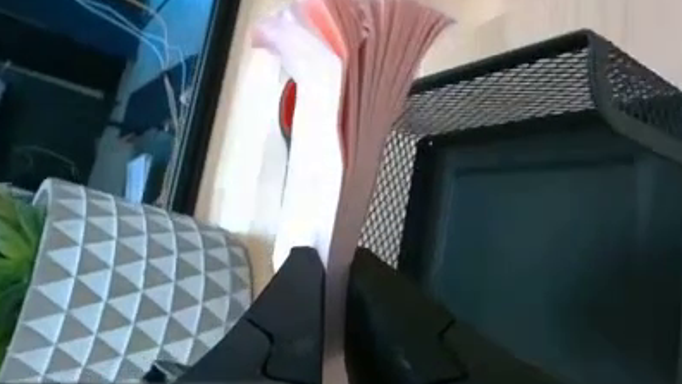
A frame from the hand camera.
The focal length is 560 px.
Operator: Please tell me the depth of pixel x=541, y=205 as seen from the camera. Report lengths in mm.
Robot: The depth is 196mm.
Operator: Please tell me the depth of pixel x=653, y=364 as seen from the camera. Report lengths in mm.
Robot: The depth is 156mm.
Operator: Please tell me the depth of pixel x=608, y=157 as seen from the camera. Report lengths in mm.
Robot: The depth is 182mm.
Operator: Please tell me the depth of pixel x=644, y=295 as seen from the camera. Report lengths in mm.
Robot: The depth is 163mm.
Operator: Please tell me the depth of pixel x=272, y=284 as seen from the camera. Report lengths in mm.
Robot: The depth is 87mm.
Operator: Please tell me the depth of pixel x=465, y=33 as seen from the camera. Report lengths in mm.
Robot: The depth is 250mm.
